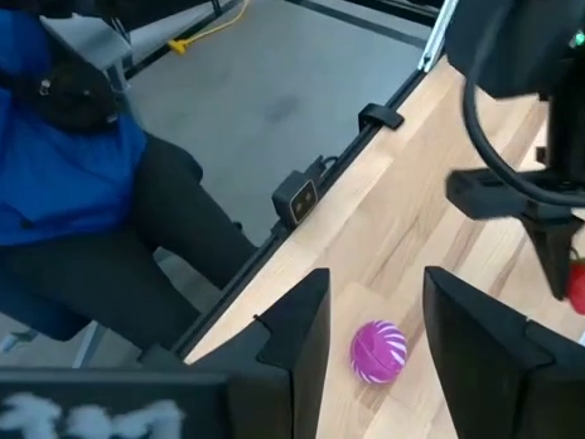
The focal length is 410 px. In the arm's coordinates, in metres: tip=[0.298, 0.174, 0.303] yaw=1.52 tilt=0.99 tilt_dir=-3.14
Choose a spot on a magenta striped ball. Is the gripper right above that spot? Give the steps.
Magenta striped ball: pixel (380, 342)
Going straight down, the gripper lands: below the picture
Gap right in the picture ≈ 0.008 m
Gap up in the picture ≈ 0.071 m
Picture right, in the arm's axes = (cos(yaw), sin(yaw)) = (cos(1.52), sin(1.52)) = (0.051, 0.999)
Picture up, in the arm's axes = (-sin(yaw), cos(yaw)) = (-0.999, 0.051)
Move = gap right × picture right + gap up × picture up = 0.008 × (0.051, 0.999) + 0.071 × (-0.999, 0.051) = (-0.071, 0.012) m
Target = tip + move = (0.298, 0.174) + (-0.071, 0.012) = (0.227, 0.186) m
Length of the move = √((-0.071)² + 0.012²) = 0.072 m
Lined up (within 0.02 m)? 0.072 ≥ 0.02, so no
